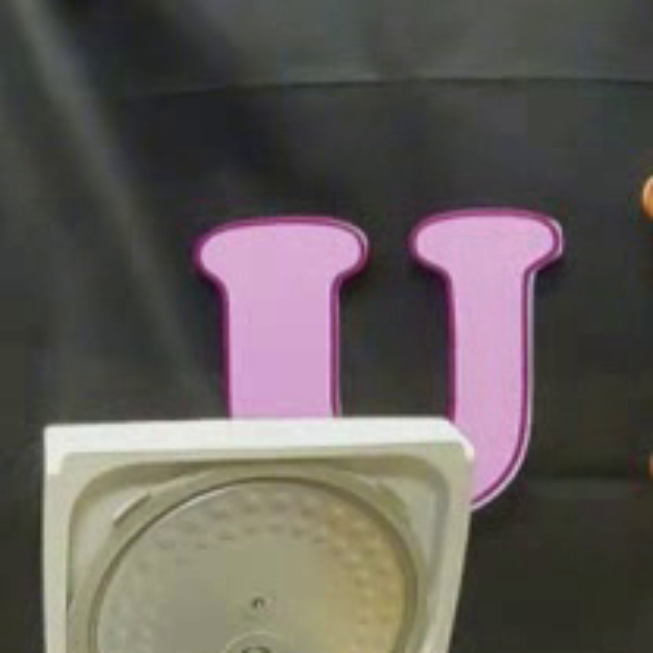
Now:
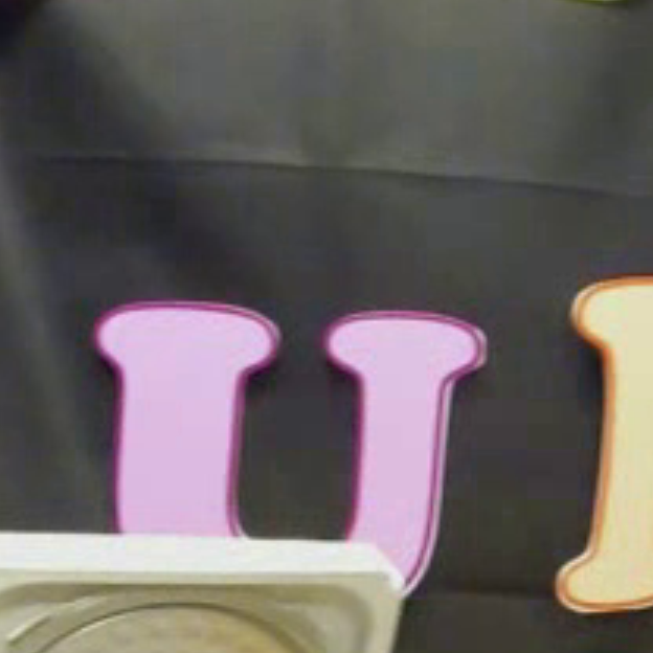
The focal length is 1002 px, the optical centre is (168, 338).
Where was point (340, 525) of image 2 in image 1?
[431, 412]
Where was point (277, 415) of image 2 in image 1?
[372, 318]
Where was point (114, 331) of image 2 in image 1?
[213, 251]
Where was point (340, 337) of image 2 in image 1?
[424, 238]
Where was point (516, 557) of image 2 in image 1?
[612, 441]
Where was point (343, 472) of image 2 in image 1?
[438, 367]
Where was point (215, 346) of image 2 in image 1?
[308, 257]
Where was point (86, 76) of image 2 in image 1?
[162, 18]
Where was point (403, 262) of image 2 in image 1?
[478, 163]
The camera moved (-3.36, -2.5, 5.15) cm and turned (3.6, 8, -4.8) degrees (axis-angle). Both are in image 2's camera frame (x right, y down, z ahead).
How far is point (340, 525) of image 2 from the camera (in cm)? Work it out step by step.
Same point in image 1: (431, 412)
Lens distortion: too large to triangulate
Estimated depth ~ 79.9 cm
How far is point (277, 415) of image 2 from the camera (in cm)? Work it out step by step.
Same point in image 1: (372, 318)
Lens distortion: too large to triangulate
Estimated depth ~ 81.9 cm
